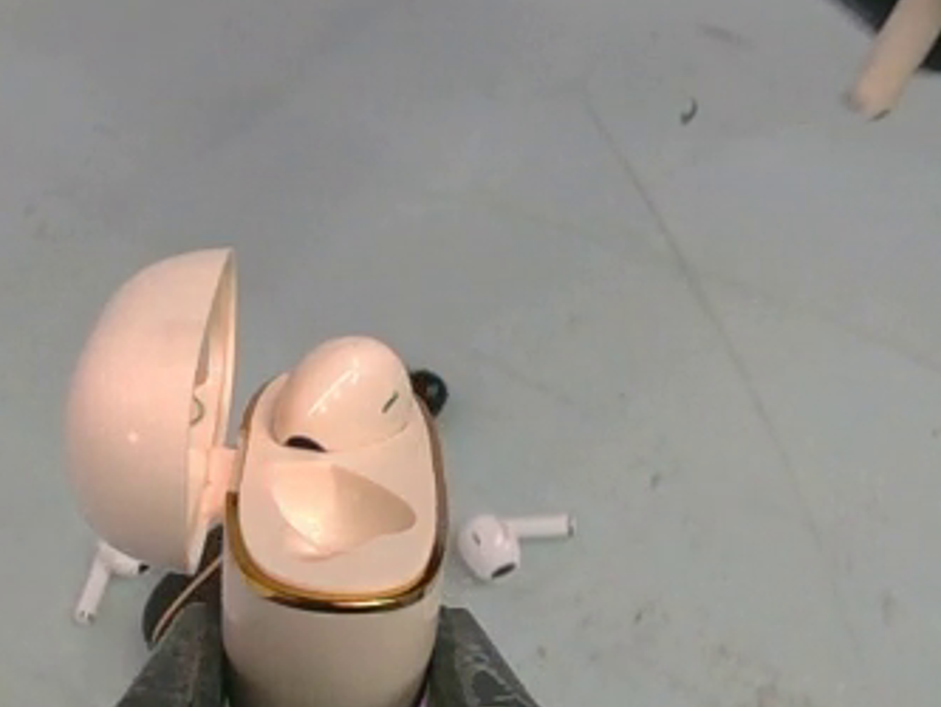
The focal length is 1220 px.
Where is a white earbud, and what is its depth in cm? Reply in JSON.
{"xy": [490, 533], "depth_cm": 32.3}
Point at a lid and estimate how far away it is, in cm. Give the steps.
Pixel: (156, 363)
Opposite edges: (68, 397), (229, 412)
Span in pixels = √((229 - 68)² + (412 - 397)²) = 162 px
Physical span ≈ 1.5 cm
Distance = focal length × physical span / span in pixels = 1220 × 1.5 / 162 = 11.3 cm
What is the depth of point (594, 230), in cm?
40.1
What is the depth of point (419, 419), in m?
0.138
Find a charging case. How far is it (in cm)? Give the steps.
Pixel: (332, 518)
Opposite edges: (125, 285), (420, 692)
Span in pixels = √((420 - 125)² + (692 - 285)²) = 503 px
Physical span ≈ 5.0 cm
Distance = focal length × physical span / span in pixels = 1220 × 5.0 / 503 = 12.1 cm
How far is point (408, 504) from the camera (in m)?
0.123
